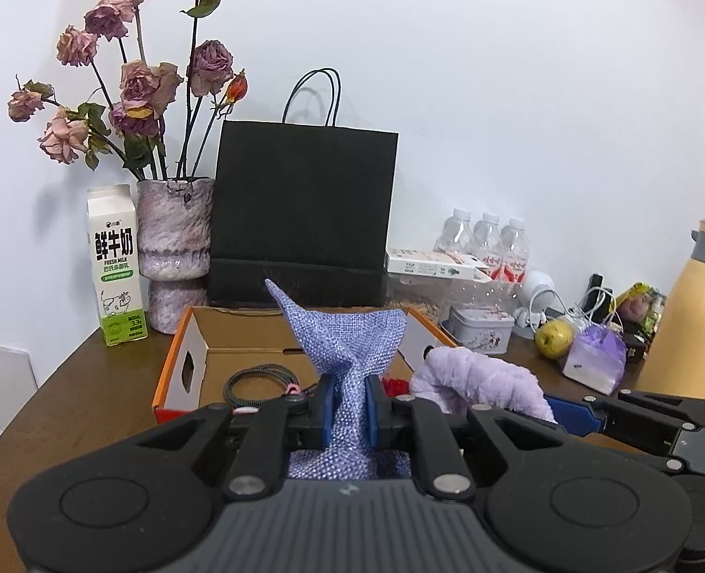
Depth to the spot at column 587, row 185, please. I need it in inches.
25.0 inches.
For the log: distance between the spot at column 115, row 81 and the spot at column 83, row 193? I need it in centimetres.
22.2 centimetres.
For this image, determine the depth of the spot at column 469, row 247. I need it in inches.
24.0 inches.
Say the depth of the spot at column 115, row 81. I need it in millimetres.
451 millimetres.
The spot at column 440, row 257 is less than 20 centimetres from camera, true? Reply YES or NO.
NO.
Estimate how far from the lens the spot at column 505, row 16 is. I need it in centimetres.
50.1 centimetres.
